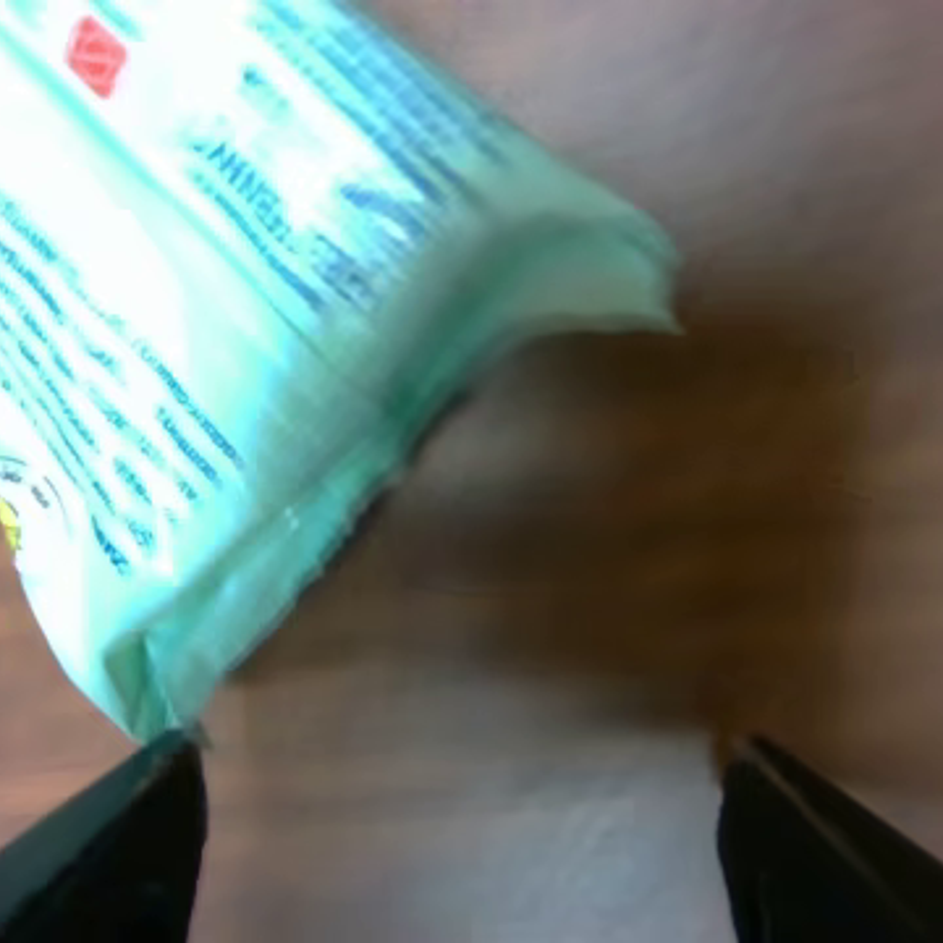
Input: how to center the jaws on the pale green plastic pouch? left or right, up or down, how much
A rough figure will do.
Output: Left 3 cm, up 6 cm
Input: How far must I push the gripper forward so the fingertips line up with the pale green plastic pouch? A rough figure will do.
Output: 2 cm
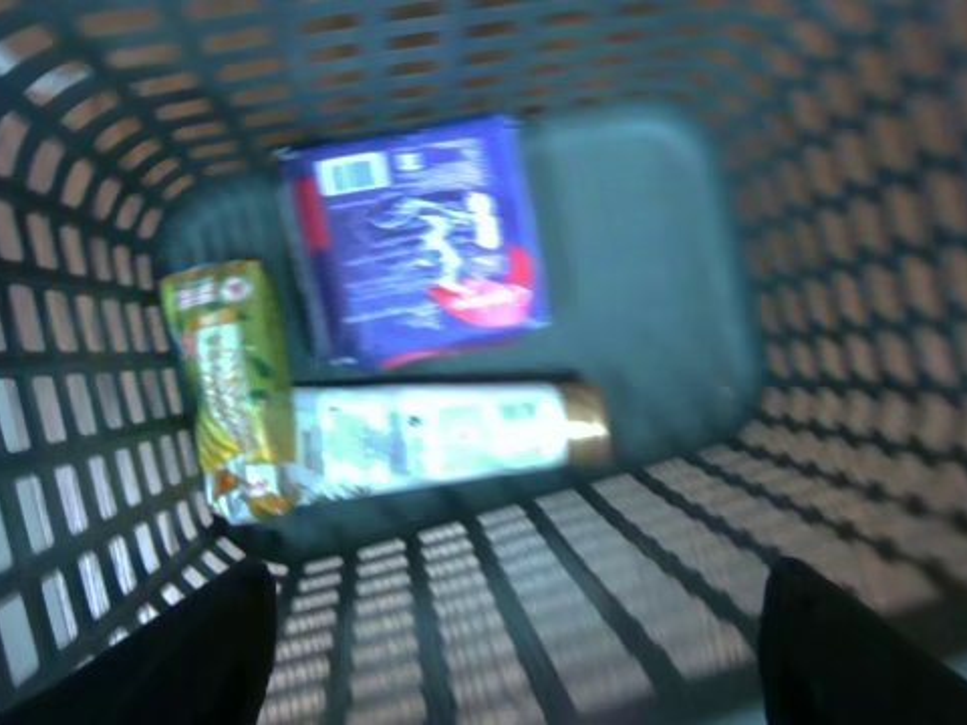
Input: how to center the jaws on the basket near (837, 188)? left or right, up or down, how much
A rough figure will do.
Output: Right 18 cm, up 0 cm
Input: How far must I push the gripper forward so the fingertips line up with the purple Carefree pack? A rough figure will do.
Output: 26 cm
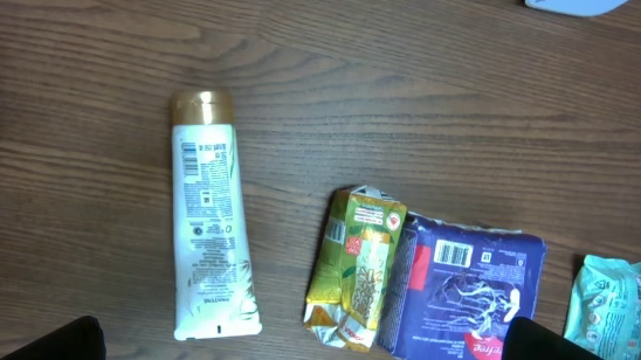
Input: How far must I push the gripper forward so the fingertips line up with the pale green plastic pouch? A rough figure will do.
Output: 23 cm
